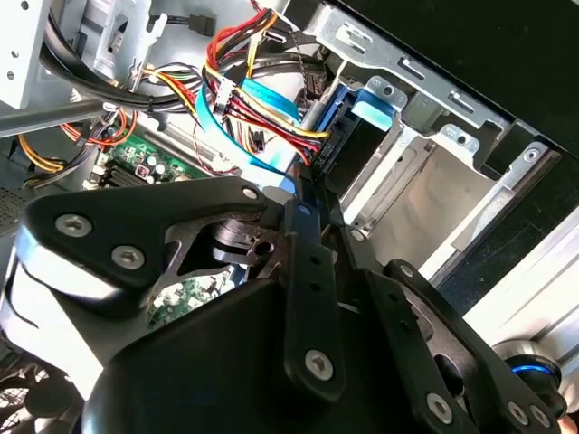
Of the spot at pixel (47, 50) and the spot at pixel (289, 131), the one nearer the lens is the spot at pixel (289, 131).
The distance separating the spot at pixel (67, 76) and the disk located at (347, 149) is roughly 0.172 m.
The estimated depth of the disk located at (347, 149) from the camera is 0.156 m.
The direct distance between the spot at pixel (289, 109) and the spot at pixel (355, 416) works out to 0.155 m.
The range from the camera to the spot at pixel (171, 289) is 0.372 m.
Comparing the spot at pixel (458, 267) with the spot at pixel (67, 76), the nearer to the camera is the spot at pixel (458, 267).
In this photo, of the spot at pixel (355, 416) and the spot at pixel (289, 109), the more distant one is the spot at pixel (289, 109).
The distance from the spot at pixel (47, 50) to the spot at pixel (458, 267) is 0.234 m.
